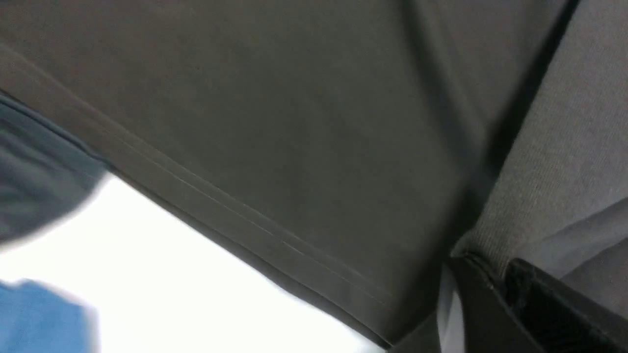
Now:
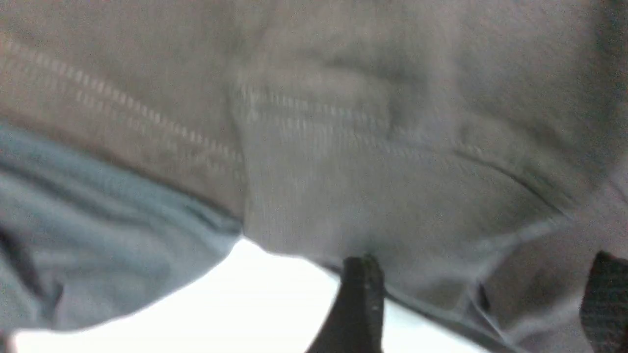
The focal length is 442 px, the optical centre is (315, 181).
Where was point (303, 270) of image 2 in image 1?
[137, 203]
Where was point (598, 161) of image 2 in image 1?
[302, 137]
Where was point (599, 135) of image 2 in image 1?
[302, 123]
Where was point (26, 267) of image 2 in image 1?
out of view
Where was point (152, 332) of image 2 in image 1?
[25, 249]
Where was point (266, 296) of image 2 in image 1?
[110, 222]
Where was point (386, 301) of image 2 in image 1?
on the gripper
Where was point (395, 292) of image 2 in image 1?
on the gripper
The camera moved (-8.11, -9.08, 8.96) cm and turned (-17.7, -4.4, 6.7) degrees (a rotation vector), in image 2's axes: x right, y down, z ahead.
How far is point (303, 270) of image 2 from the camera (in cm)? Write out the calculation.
Same point in image 1: (137, 203)
Lens distortion: small
With the camera's turn undone = (137, 203) rotated by (17.7, 4.4, -6.7) degrees = (167, 84)
Shift in y = 84 - 270 = -186 px
Pixels from centre = 84 - 181 = -97 px
Depth = (focal length × move down - pixels from centre × move ahead) / shift = (442 × (-9.08) - (-97) × 8.96) / (-186) = (-4013.36 - (-869.12)) / (-186) = -3144.24 / (-186) = 16.9 cm
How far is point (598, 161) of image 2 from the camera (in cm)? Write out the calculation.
Same point in image 1: (302, 137)
Lens distortion: small
With the camera's turn undone = (302, 137) rotated by (17.7, 4.4, -6.7) degrees = (323, -10)
Shift in x = 323 - 598 = -275 px
Pixels from centre = 323 - 315 = 8 px
Depth = (focal length × move right - pixels from centre × move ahead) / shift = (442 × (-8.11) - 8 × 8.96) / (-275) = (-3584.62 - 71.68) / (-275) = -3656.3 / (-275) = 13.3 cm
